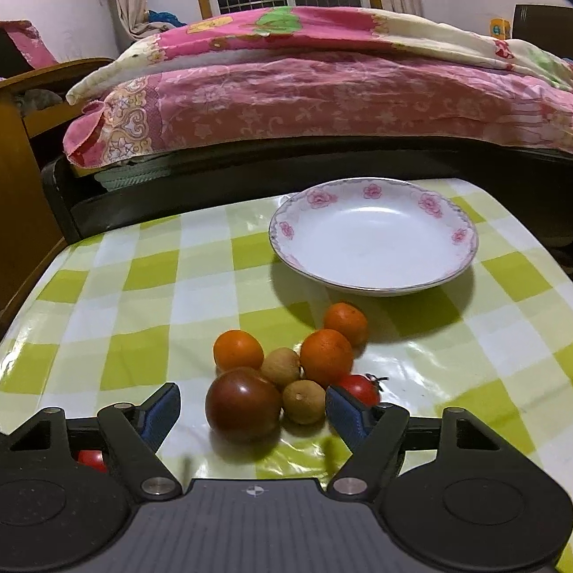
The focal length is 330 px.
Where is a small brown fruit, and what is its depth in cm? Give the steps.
Location: (304, 401)
Edges: (303, 379), (303, 426)
Size in the image = 426 - 379 = 47 px
Physical size: about 2.6 cm
Depth = focal length * physical size / size in the image = 330 * 2.6 / 47 = 18.3 cm
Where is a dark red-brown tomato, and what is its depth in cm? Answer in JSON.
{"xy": [244, 406], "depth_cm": 16.1}
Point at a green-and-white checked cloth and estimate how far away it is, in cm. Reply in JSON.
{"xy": [149, 309], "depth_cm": 27.4}
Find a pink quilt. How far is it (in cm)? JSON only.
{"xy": [298, 97], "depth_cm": 30.7}
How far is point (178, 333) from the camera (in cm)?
24.8
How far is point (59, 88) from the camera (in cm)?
75.6
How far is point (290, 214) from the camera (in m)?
0.30
